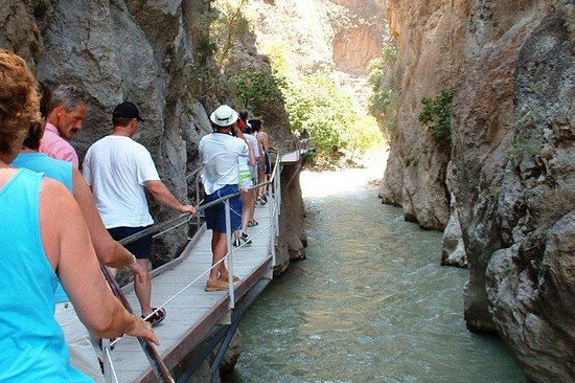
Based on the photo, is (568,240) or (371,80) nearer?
(568,240)

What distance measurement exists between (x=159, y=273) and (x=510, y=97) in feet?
21.9

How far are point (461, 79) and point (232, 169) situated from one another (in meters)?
6.97

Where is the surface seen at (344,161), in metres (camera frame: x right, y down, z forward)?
(4.44, -2.32, 50.75)

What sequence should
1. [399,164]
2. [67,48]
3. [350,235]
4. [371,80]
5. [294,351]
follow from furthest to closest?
[371,80] → [399,164] → [350,235] → [294,351] → [67,48]

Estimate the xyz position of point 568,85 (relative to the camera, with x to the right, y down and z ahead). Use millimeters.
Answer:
(3057, -1155, 7095)

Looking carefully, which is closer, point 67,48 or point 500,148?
point 67,48

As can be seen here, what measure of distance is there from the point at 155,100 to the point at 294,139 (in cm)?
1583

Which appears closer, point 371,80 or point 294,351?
point 294,351

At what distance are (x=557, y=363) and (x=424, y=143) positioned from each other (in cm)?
1595

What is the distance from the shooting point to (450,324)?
11.7 m

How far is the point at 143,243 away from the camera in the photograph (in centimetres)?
483

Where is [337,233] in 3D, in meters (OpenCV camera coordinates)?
(1.65, 1.41, 21.56)

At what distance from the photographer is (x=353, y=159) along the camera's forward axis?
51627mm

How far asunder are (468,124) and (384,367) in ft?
14.6

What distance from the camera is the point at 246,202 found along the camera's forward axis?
361 inches

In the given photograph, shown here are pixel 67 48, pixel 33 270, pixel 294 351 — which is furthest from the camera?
pixel 294 351

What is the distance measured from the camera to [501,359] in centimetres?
1003

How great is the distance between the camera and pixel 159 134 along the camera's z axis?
8.94 meters

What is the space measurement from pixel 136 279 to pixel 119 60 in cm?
447

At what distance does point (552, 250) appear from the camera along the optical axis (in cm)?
620

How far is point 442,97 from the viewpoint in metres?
20.0

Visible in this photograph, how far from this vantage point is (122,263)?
8.04 ft
